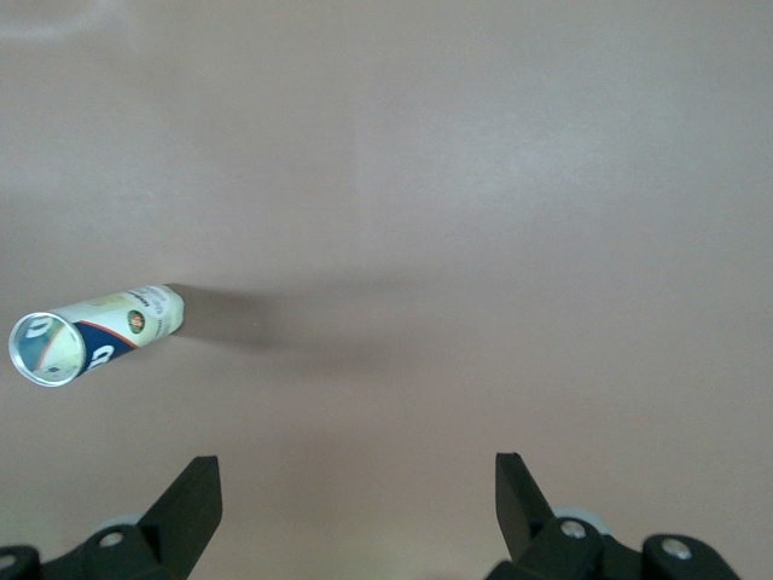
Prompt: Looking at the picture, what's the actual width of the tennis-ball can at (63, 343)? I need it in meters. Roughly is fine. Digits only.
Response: 0.07

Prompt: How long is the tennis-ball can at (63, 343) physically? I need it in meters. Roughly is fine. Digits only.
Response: 0.20

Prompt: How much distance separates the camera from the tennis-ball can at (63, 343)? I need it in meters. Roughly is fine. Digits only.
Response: 0.50

